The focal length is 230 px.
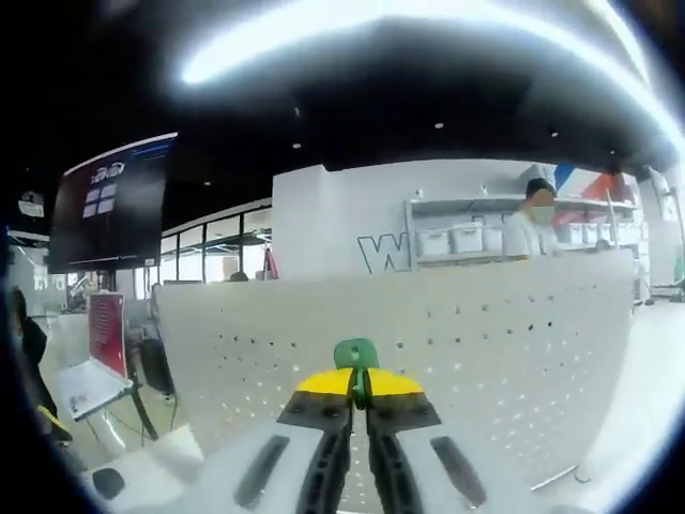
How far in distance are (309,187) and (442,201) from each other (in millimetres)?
1641

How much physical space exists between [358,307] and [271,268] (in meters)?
2.63

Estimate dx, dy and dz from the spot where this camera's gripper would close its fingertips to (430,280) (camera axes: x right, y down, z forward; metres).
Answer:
(0.051, -0.041, 0.056)

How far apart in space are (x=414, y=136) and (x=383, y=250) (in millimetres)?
1432

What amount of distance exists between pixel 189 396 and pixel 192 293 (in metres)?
0.18

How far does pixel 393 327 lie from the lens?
0.615 ft

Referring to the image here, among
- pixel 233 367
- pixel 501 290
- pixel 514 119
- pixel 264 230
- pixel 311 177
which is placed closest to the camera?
pixel 501 290

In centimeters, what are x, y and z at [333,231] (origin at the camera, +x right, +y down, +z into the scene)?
(-28.8, -38.9, 279.3)

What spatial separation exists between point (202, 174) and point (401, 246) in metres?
2.95

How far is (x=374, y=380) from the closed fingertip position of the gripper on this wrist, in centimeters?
3.4

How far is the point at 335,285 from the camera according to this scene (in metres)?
0.20

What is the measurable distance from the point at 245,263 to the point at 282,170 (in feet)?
5.99

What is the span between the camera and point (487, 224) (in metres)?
2.38

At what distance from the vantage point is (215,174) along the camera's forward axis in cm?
258.4

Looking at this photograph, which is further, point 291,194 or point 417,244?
point 291,194

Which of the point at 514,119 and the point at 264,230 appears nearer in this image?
the point at 514,119

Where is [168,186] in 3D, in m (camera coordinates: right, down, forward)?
(-3.082, -1.250, 2.593)

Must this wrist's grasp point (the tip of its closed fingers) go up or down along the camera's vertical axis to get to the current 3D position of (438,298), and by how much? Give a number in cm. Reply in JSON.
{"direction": "up", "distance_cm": 2.6}

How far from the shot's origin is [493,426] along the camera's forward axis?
0.16m

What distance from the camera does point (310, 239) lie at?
2.70 m

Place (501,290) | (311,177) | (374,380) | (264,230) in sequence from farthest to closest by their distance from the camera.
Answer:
(264,230)
(311,177)
(501,290)
(374,380)

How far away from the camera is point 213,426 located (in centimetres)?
22.9

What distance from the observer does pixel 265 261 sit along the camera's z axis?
262.6cm

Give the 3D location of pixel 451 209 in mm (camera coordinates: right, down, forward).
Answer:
(1028, -585, 2271)

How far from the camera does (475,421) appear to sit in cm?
16.5

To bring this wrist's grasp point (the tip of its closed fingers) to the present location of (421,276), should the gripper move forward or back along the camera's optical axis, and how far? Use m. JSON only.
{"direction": "forward", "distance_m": 0.058}

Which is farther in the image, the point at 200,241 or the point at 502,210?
the point at 200,241
